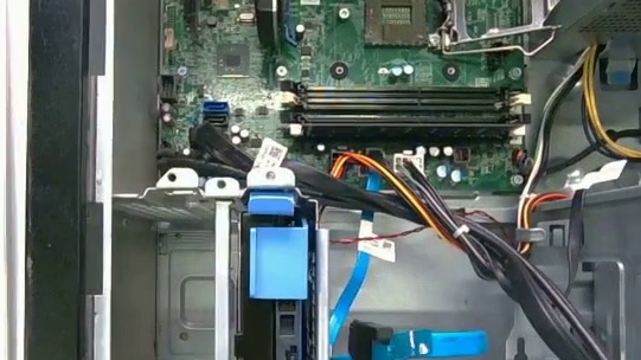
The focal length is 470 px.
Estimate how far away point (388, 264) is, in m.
0.332
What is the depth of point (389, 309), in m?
0.331
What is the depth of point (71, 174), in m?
0.158
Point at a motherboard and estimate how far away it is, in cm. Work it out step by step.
Pixel: (303, 49)
Edge pixels: (162, 71), (524, 71)
Span in the image = 524 - 162 = 362 px
True span ≈ 24.4 cm
Depth = focal length × true span / span in the image = 470 × 24.4 / 362 = 31.7 cm
